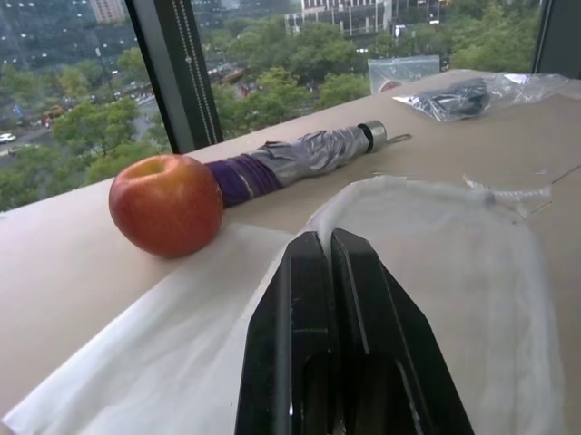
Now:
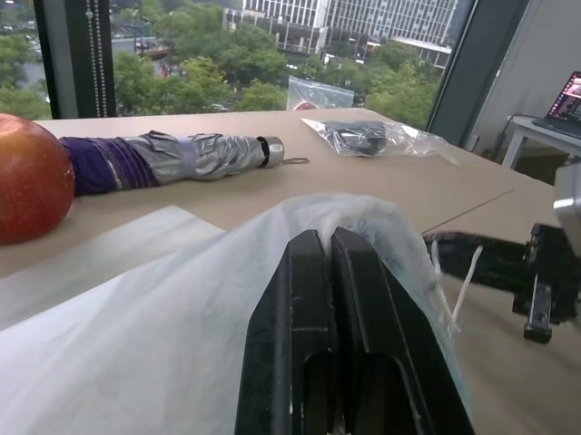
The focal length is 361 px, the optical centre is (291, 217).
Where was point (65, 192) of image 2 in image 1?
[218, 206]
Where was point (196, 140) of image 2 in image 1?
[305, 140]
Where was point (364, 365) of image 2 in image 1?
on the gripper
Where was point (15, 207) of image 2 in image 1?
[189, 225]
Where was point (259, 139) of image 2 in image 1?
[360, 126]
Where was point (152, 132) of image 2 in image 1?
[267, 143]
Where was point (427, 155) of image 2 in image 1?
[542, 98]
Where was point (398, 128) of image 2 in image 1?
[501, 78]
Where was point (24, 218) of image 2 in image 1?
[195, 233]
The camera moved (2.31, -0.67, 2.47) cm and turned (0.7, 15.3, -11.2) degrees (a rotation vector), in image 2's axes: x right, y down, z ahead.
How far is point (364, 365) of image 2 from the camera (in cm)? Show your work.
Match in image 1: it moves with the camera, so can't triangulate
Estimated depth ≈ 5.8 cm
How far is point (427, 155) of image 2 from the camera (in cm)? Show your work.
Match in image 1: (542, 98)
Lens distortion: small
With the camera's turn undone = (542, 98) rotated by (-0.7, -15.3, 11.2) degrees = (433, 154)
Shift in x = 433 − 427 = 6 px, too small to triangulate
Estimated depth ≈ 59.7 cm
